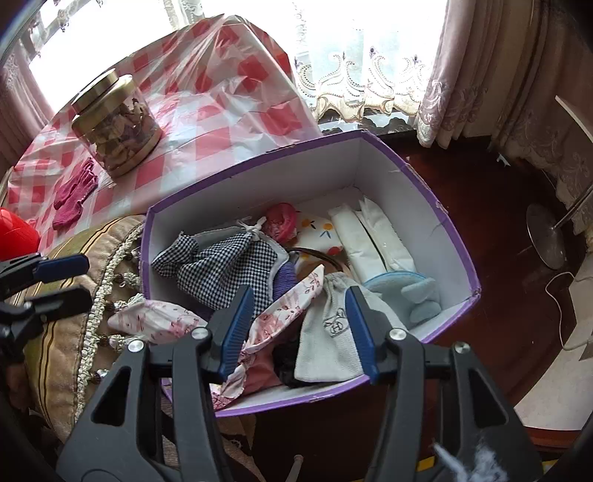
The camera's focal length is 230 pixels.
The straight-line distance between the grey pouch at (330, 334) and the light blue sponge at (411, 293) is 9.6 centimetres.
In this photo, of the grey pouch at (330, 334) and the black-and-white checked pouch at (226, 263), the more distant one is the black-and-white checked pouch.
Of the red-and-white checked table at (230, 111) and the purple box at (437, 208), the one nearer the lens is the purple box.
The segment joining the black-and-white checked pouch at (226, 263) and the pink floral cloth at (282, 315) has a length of 7.8 centimetres.
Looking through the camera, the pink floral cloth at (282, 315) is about 22.0 centimetres away.
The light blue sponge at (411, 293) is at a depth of 21.3 centimetres.
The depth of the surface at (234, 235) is 26.4 centimetres.
